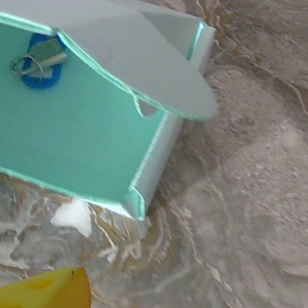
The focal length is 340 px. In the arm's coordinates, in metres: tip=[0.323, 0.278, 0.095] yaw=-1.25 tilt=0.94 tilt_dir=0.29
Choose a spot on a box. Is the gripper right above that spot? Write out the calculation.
Box: pixel (49, 129)
Where the gripper would land: (198, 304)
Gap right in the image: about -0.084 m
Gap up in the image: about 0.093 m
Image right, in the arm's axes = (cos(yaw), sin(yaw)) = (cos(-1.25), sin(-1.25)) = (0.315, -0.949)
Image up, in the arm's axes = (-sin(yaw), cos(yaw)) = (0.949, 0.315)
Move = gap right * image right + gap up * image up = -0.084 * (0.315, -0.949) + 0.093 * (0.949, 0.315) = (0.062, 0.109) m
Goal = tip + move = (0.323, 0.278) + (0.062, 0.109) = (0.385, 0.387) m
Distance to move = sqrt(0.062^2 + 0.109^2) = 0.125 m
Lined up (within 0.02 m)? 0.125 >= 0.02, so no
